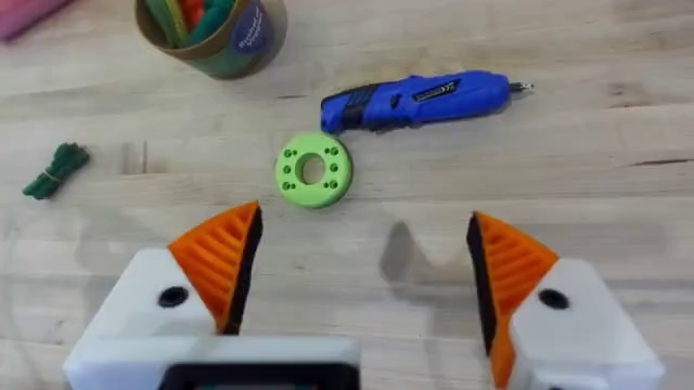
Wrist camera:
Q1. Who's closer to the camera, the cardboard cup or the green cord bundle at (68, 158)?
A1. the cardboard cup

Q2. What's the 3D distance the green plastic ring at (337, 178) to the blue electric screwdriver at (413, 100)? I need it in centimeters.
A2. about 11.8 cm

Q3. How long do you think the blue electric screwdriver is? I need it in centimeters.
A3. about 22.5 cm

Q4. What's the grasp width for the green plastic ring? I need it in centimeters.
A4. about 9.2 cm

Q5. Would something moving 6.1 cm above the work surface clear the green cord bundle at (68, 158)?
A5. yes

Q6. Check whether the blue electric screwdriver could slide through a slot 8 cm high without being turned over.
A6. yes

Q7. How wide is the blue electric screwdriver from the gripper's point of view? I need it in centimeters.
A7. about 5.0 cm

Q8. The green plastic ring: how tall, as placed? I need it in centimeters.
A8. about 2.2 cm

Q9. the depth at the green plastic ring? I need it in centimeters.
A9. about 44.5 cm

